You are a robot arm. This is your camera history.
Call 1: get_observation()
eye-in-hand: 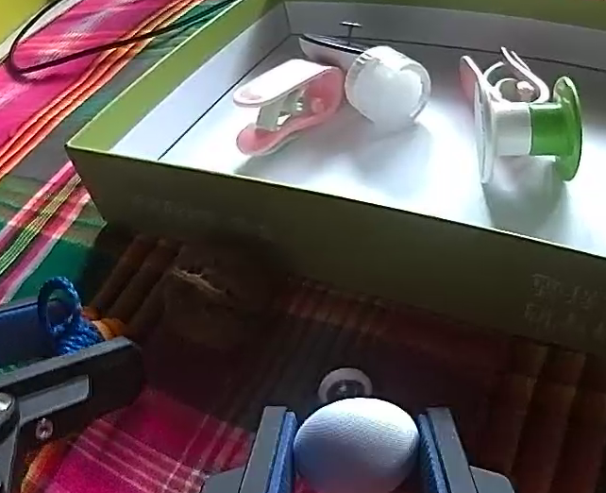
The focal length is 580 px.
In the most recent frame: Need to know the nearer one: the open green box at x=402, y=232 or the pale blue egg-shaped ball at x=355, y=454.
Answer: The pale blue egg-shaped ball, I think.
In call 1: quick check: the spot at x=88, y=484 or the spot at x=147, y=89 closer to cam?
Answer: The spot at x=88, y=484.
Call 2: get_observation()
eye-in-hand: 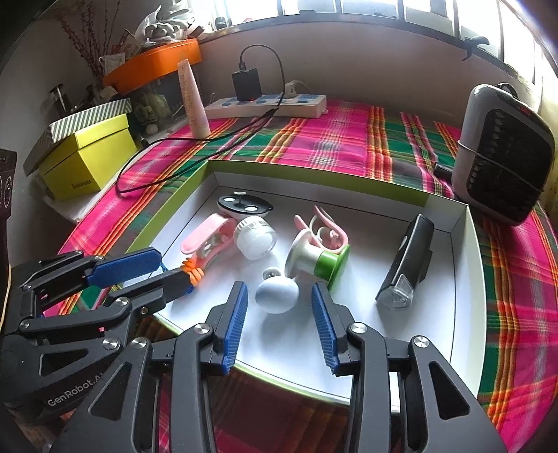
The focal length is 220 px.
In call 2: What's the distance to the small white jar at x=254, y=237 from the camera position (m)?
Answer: I'd estimate 0.141 m.
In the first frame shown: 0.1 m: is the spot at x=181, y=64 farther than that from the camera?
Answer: Yep
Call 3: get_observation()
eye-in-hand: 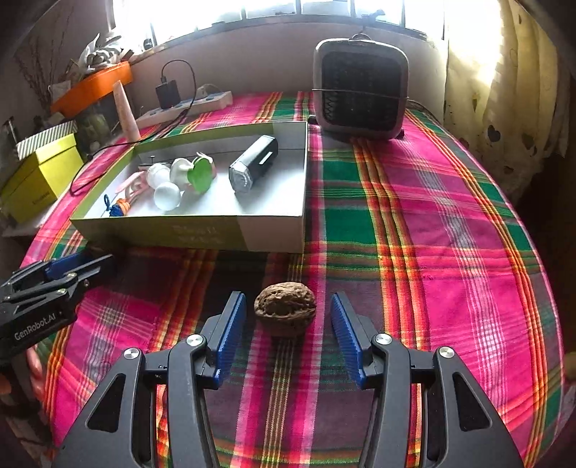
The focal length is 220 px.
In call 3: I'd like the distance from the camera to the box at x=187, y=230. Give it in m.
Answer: I'd estimate 0.141 m.
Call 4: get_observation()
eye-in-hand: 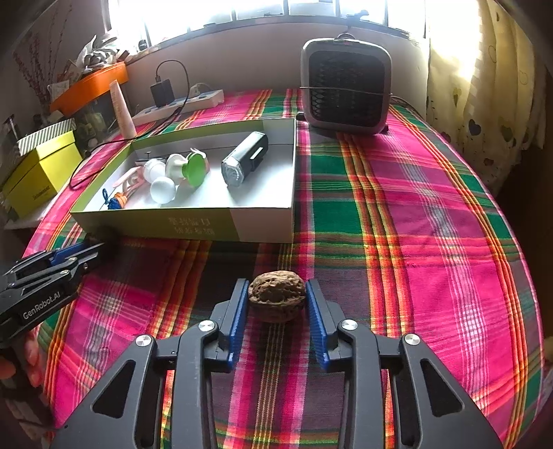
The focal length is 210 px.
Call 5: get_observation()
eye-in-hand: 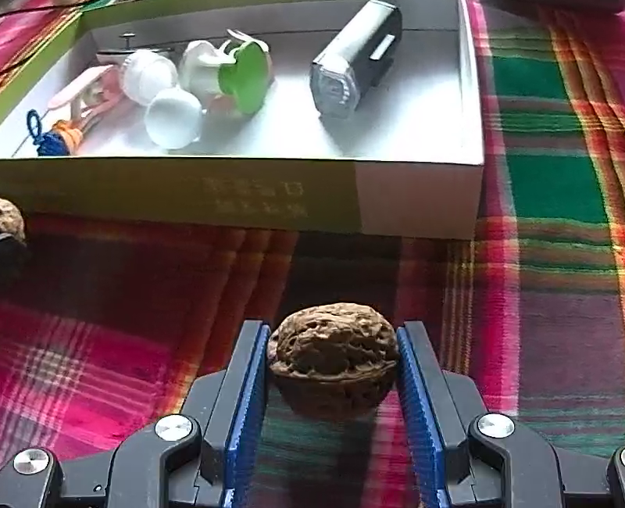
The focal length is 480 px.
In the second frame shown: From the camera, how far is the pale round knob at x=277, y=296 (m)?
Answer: Estimated at 0.117 m.
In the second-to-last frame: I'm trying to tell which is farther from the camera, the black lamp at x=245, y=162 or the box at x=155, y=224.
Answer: Farther: the black lamp
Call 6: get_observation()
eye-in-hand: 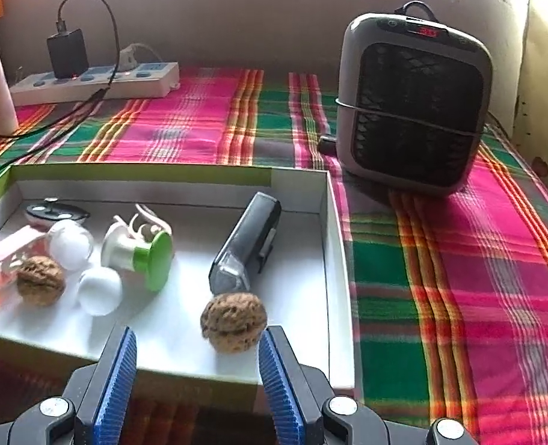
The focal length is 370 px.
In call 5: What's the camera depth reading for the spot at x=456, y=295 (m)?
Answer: Approximately 0.146 m.
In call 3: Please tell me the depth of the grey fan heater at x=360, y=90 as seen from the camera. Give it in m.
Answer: The grey fan heater at x=360, y=90 sits about 0.203 m away.
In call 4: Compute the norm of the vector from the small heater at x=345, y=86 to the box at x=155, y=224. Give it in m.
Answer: Around 0.253 m, point to point.
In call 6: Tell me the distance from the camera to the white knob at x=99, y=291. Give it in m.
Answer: 0.171 m, roughly.
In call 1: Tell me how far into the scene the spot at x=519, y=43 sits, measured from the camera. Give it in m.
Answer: Approximately 0.226 m.
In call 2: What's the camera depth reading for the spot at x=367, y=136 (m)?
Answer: The depth is 0.265 m.
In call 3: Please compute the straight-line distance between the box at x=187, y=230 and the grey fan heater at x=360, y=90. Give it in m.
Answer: Somewhere around 0.235 m.
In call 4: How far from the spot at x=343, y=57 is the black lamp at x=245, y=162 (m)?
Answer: They're about 0.178 m apart.
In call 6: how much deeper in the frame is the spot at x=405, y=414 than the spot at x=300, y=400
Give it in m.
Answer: That's about 0.074 m.
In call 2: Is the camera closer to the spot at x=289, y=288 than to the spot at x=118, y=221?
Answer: Yep
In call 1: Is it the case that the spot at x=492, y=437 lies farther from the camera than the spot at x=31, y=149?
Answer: Nope
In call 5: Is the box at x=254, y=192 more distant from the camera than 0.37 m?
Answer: Nope
